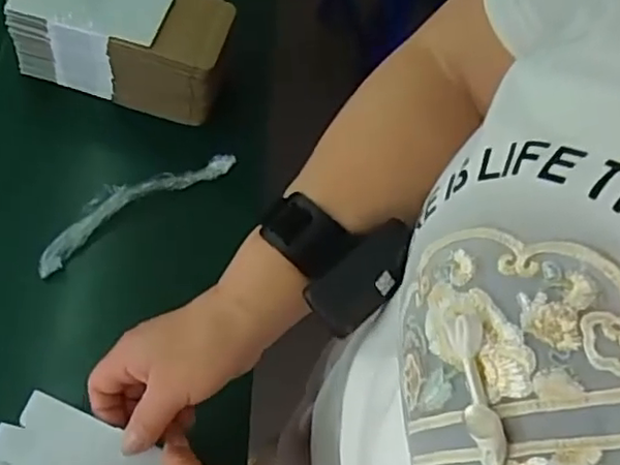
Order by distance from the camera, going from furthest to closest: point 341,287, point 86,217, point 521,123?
point 86,217 > point 341,287 > point 521,123

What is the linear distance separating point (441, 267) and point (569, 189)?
0.054 meters

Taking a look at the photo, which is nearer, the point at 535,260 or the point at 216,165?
the point at 535,260

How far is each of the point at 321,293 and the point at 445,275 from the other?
130mm

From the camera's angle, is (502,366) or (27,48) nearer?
(502,366)

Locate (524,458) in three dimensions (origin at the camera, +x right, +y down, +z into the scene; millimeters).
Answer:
(64, 68, 207)

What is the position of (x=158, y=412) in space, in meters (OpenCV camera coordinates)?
(-0.090, 0.106, 0.381)

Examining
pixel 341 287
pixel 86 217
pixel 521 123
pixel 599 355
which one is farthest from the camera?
pixel 86 217

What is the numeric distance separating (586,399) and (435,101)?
21.5 cm

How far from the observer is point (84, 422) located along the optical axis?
1.317 ft

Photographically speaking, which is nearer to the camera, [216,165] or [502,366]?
[502,366]

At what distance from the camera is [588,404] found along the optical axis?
0.657 ft

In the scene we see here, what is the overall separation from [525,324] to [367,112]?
20.8 cm

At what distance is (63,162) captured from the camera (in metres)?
0.842

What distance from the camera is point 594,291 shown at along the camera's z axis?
20.2cm

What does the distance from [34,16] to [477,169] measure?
19.79 inches

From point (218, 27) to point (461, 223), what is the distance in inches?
17.34

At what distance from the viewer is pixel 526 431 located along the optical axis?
0.688ft

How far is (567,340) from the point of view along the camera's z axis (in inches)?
8.13

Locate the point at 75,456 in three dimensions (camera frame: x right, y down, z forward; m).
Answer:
(-0.147, 0.140, 0.399)

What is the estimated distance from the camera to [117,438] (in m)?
0.399

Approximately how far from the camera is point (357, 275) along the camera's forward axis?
0.361 meters

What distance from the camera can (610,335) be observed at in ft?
0.654
